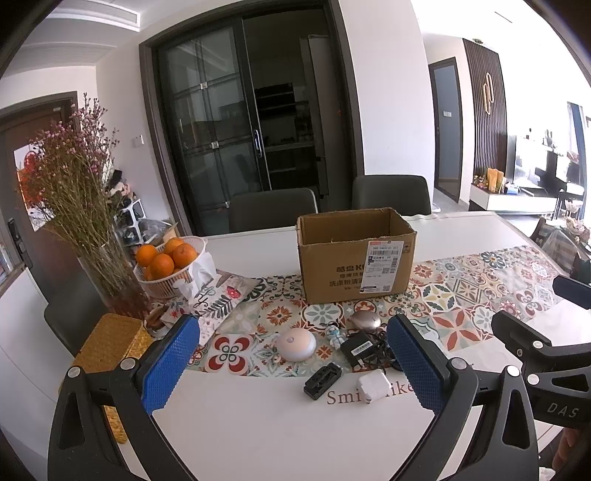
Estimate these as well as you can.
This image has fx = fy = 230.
Judging from the image, how far is point 407,425 from point 200,434 (cm)? No need to be exact.
Answer: 33cm
the camera and point 337,443 more than 13cm apart? (Y/N)
Answer: Y
Quick check: how far is point 242,137 from point 217,86 (cm)? No need to be exact.
Answer: 48cm
What's the camera depth reading for point 197,205 (cm)? No need to be exact.
Answer: 183cm
